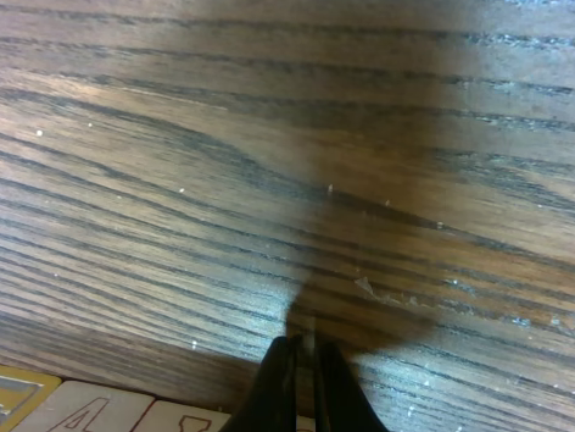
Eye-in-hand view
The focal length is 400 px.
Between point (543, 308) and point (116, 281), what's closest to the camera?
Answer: point (543, 308)
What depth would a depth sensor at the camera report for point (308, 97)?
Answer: approx. 79 millimeters
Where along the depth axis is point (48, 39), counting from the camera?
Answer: approx. 90 millimeters
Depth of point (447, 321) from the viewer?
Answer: approx. 87 millimeters
